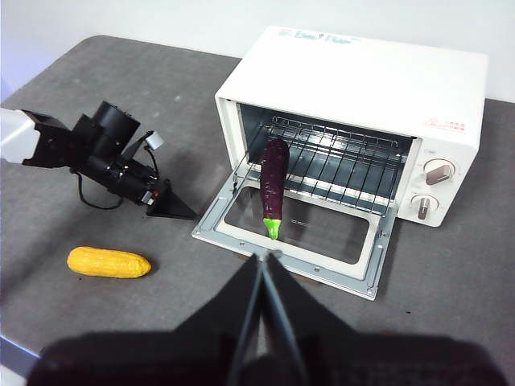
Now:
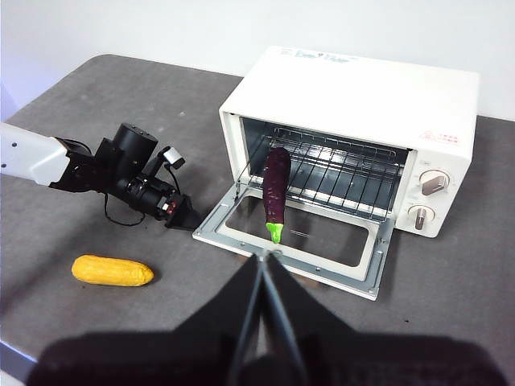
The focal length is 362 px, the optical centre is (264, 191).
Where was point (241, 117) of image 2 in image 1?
[238, 103]
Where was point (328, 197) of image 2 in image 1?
[329, 186]
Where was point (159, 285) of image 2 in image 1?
[157, 276]
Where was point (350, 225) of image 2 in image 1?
[350, 216]
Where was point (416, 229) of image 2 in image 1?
[419, 219]
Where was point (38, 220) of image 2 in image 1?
[32, 210]
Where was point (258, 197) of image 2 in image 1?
[256, 187]
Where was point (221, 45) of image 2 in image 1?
[218, 25]
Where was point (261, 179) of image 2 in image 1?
[259, 168]
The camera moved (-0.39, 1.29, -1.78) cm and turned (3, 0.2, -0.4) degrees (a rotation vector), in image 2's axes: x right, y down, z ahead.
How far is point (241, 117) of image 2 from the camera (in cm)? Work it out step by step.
In image 1: (238, 103)
Lens distortion: small
Corrected for the turn = (238, 103) rotated by (-3, -0.2, 0.4) degrees = (238, 123)
Parallax in y = 123 - 117 = 6 px, too small to triangulate
Depth by eye ≈ 56.3 cm
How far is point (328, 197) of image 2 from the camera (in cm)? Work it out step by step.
In image 1: (329, 186)
Lens distortion: small
Corrected for the turn = (329, 186) rotated by (-3, -0.2, 0.4) degrees = (328, 205)
Parallax in y = 205 - 197 = 8 px, too small to triangulate
Depth by eye ≈ 61.7 cm
